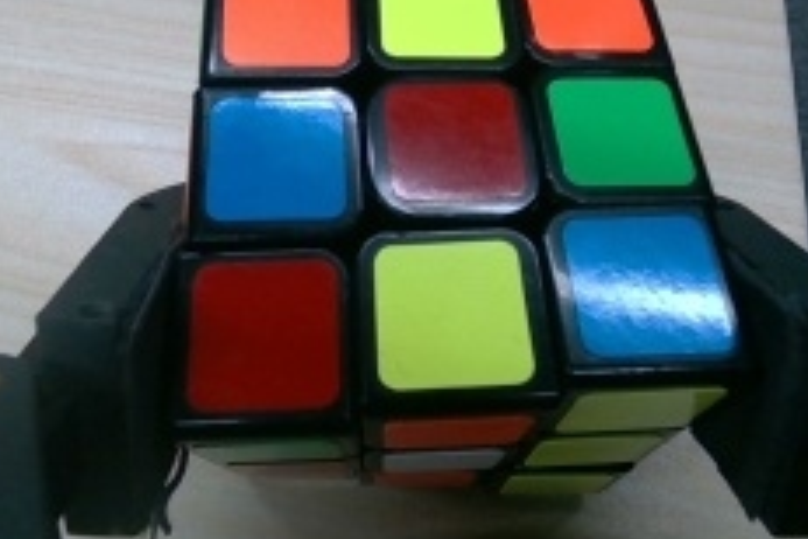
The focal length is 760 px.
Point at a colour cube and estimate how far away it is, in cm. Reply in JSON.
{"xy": [459, 323], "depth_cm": 7.2}
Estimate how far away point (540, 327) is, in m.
0.072
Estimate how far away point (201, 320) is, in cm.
7.3
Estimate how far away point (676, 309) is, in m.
0.072
